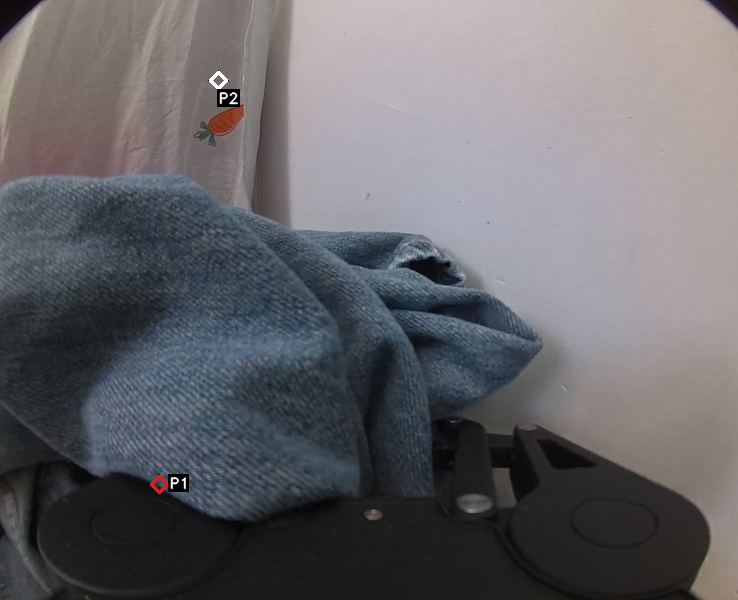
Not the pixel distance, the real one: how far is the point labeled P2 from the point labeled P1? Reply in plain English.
Approximately 17.2 in.

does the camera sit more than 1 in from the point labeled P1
yes

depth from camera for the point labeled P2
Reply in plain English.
It's about 12.3 in away.

